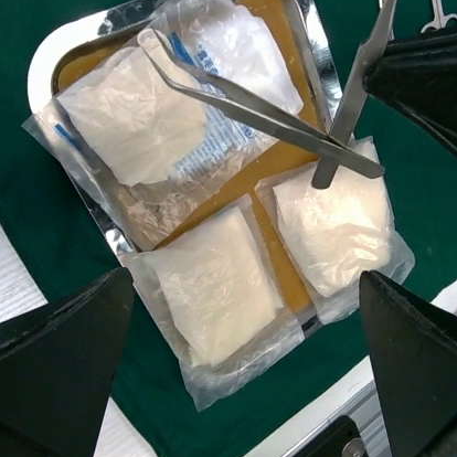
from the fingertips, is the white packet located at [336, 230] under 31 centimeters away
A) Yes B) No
A) Yes
